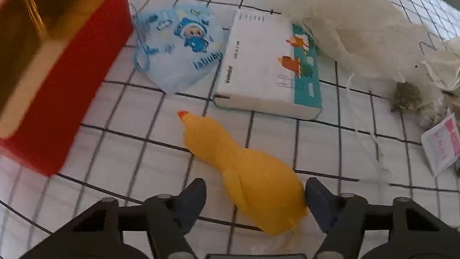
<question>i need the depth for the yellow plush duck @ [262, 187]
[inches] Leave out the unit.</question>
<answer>5.5</answer>
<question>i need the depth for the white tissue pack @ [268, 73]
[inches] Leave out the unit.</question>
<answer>8.1</answer>
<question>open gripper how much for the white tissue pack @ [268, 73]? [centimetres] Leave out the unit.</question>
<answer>8.2</answer>
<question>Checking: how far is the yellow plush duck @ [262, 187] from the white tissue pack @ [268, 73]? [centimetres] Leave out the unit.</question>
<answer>10.1</answer>
